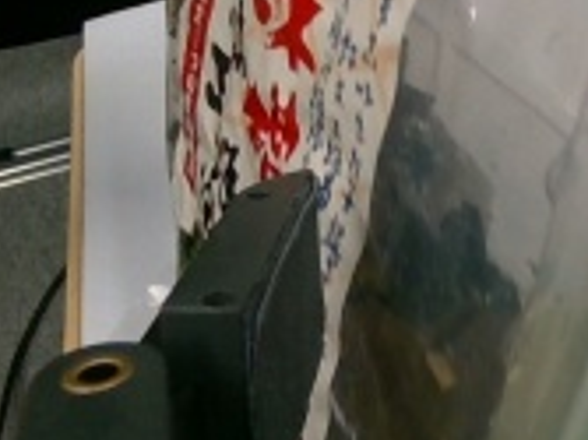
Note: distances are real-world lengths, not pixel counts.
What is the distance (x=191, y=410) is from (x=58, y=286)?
1278 millimetres

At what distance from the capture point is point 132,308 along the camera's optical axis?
0.350 meters

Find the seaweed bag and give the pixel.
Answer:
(536, 103)

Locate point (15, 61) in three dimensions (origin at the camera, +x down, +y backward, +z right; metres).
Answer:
(-0.332, -1.693, -0.563)

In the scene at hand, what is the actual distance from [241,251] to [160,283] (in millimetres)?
275

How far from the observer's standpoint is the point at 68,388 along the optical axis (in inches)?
2.72

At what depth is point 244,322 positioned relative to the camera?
7.3 centimetres

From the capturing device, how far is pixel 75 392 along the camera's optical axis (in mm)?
69

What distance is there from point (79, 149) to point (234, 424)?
0.369 metres

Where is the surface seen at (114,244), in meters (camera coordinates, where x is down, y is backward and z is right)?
(0.011, -0.376, -0.080)

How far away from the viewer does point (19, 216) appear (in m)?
1.417

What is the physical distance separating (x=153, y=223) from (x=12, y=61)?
145.1cm

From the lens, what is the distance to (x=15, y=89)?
5.381 feet

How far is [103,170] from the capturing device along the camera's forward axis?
0.407 m

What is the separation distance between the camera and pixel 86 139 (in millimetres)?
426
